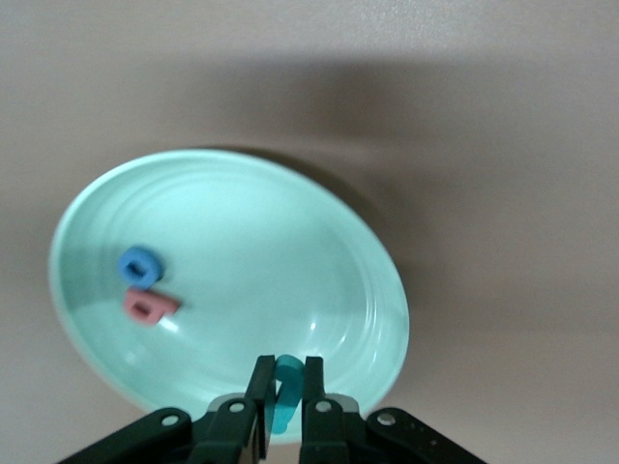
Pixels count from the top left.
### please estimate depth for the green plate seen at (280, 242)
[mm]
Approximately 201 millimeters.

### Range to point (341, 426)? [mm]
Approximately 108 millimeters.

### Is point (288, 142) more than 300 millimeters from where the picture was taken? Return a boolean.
False

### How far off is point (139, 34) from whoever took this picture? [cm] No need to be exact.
Approximately 17 centimeters.

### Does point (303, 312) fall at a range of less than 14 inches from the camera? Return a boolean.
True

